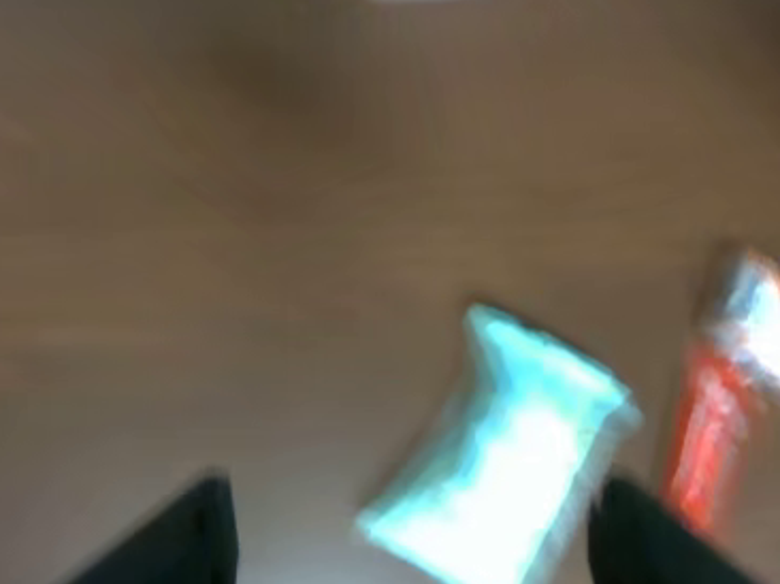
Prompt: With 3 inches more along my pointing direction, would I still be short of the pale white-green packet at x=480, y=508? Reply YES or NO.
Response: YES

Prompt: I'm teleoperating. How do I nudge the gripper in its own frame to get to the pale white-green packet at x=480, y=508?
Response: Shift 0.034 metres to the right, 0.184 metres down and 0.181 metres forward.

